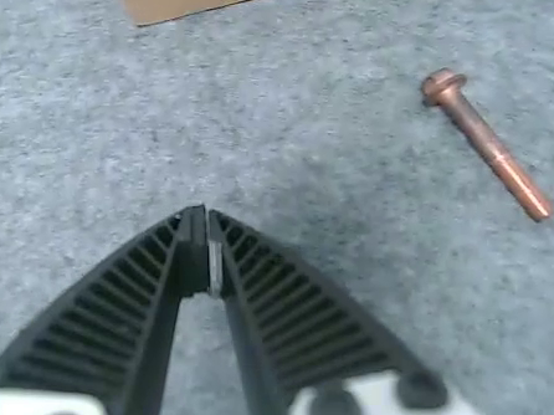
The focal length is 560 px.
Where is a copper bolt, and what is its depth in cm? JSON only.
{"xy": [442, 86], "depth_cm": 24.5}
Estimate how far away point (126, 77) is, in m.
0.270
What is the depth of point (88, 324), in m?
0.093
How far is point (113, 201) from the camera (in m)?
0.234
